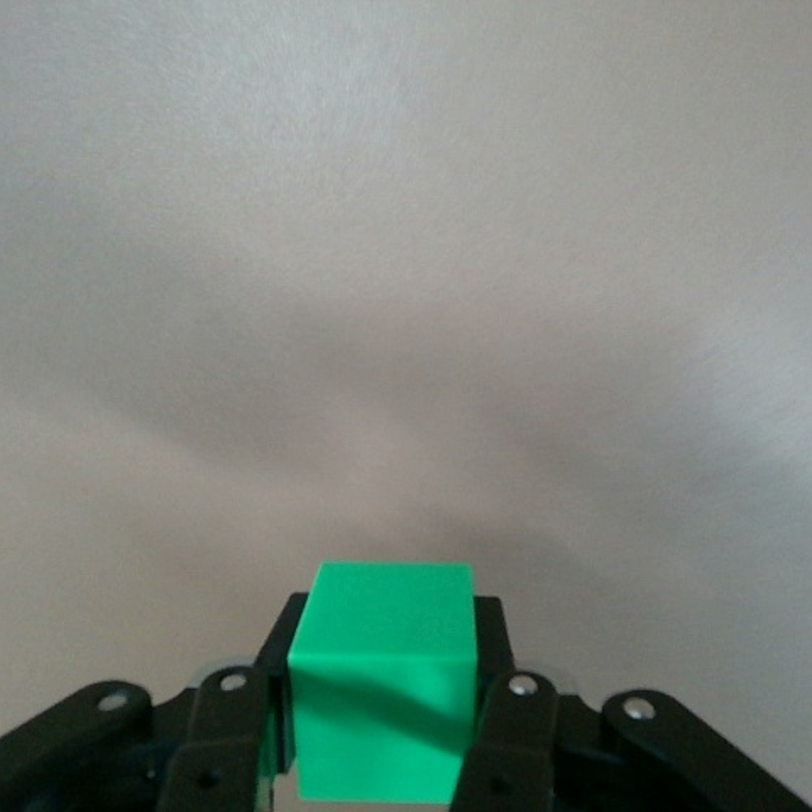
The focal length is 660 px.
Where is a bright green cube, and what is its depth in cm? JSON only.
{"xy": [383, 699], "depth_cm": 11.7}
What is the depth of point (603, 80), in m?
0.202
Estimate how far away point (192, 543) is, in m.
0.248
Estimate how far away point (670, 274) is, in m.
0.217
